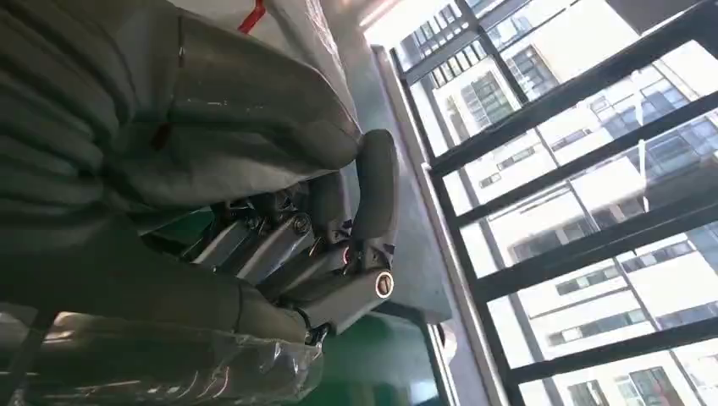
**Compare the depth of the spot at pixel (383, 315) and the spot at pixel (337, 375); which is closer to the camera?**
The spot at pixel (337, 375)

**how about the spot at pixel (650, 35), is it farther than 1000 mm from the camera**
Yes

